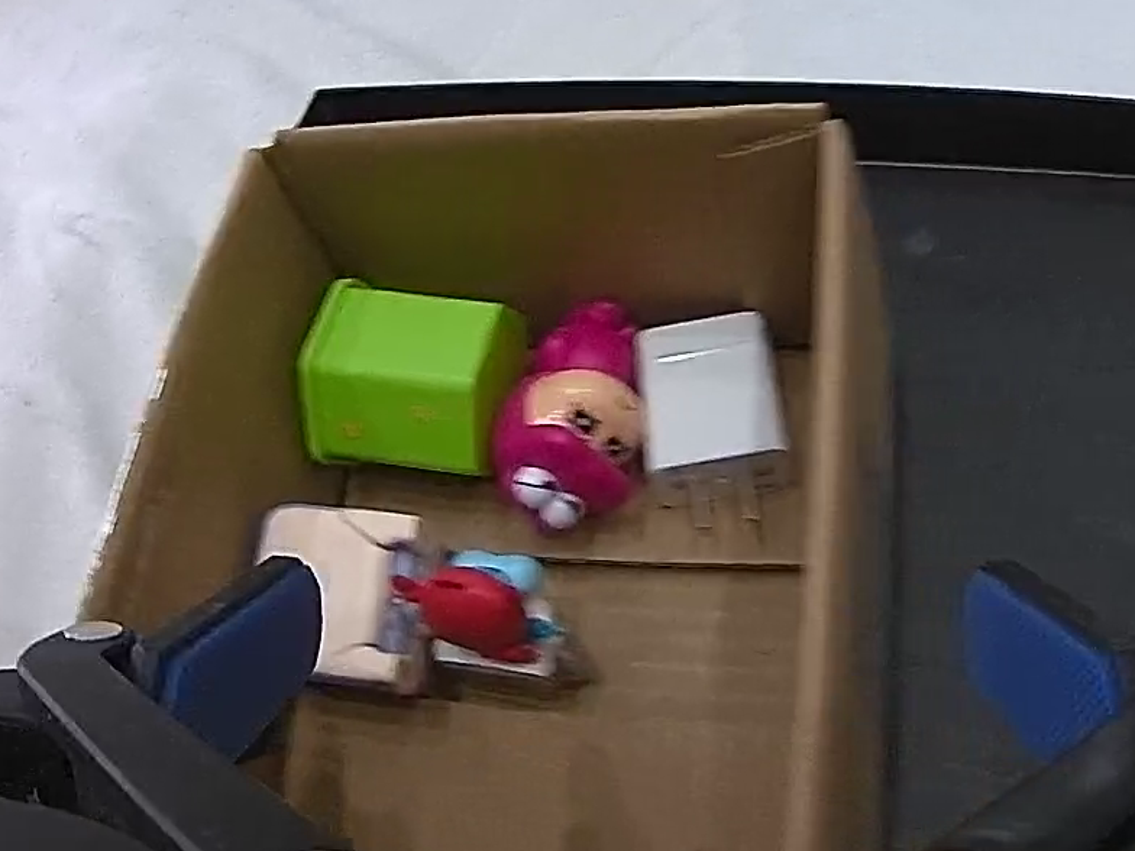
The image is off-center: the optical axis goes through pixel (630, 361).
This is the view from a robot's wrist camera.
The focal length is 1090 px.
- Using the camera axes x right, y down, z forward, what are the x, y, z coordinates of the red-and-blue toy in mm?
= (-34, 61, 217)
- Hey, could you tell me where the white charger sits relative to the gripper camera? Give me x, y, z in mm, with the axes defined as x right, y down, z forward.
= (18, 19, 264)
